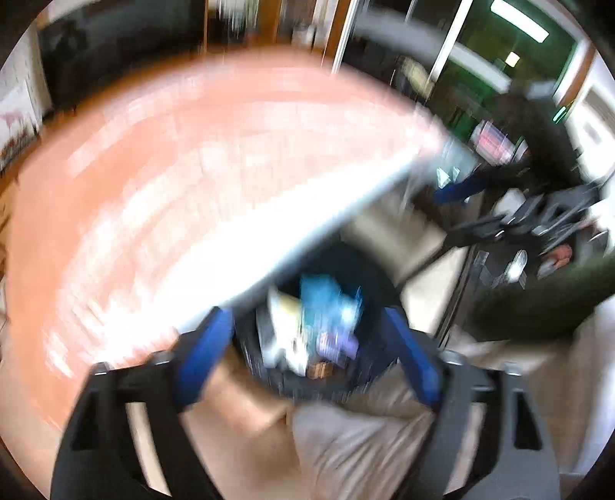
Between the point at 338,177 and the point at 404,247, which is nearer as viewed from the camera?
the point at 338,177

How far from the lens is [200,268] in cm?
15.9

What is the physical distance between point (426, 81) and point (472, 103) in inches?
22.74

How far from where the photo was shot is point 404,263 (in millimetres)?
1171

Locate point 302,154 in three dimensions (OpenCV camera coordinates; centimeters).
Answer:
(-0.3, -10.6, 24.2)

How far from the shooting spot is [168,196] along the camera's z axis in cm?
18.5

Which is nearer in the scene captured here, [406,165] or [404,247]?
[406,165]

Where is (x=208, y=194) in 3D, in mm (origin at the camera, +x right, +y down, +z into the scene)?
(-86, -52, 193)

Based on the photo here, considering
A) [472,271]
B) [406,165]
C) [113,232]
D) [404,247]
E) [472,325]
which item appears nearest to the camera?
[113,232]

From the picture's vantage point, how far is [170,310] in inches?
5.49

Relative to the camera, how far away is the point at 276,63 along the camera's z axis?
0.41 meters

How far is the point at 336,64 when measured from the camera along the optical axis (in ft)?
6.88

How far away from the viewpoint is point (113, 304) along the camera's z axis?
0.13 metres

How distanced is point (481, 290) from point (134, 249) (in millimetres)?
1321

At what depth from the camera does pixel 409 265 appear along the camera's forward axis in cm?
117.1

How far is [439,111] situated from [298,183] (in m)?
2.37

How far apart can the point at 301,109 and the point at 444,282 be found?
3.867 feet
